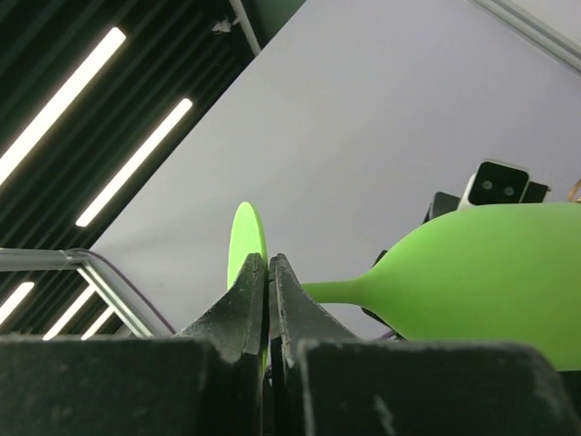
closer to camera (the spot at pixel (26, 84) vs the spot at pixel (189, 36)) - The spot at pixel (26, 84).
foreground pick, the spot at pixel (243, 337) vs the spot at pixel (112, 167) - The spot at pixel (243, 337).
the spot at pixel (101, 6) range from camera - 6.3 feet.
